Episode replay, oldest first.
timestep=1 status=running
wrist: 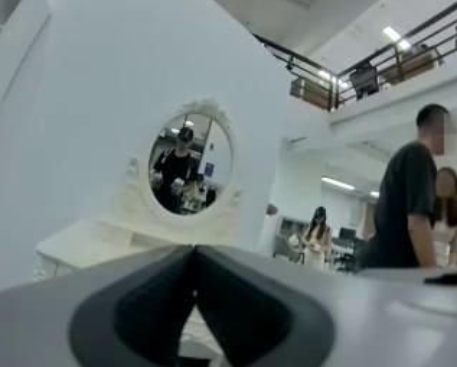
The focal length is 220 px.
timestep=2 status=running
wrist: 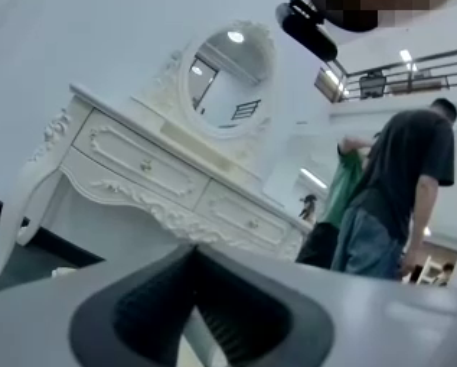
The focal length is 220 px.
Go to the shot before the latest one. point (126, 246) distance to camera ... 92 cm
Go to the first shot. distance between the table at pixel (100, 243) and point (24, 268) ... 57 cm
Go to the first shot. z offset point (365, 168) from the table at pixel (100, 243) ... 387 cm
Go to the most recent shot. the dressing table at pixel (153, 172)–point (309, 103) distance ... 331 cm
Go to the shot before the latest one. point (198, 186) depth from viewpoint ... 118 cm
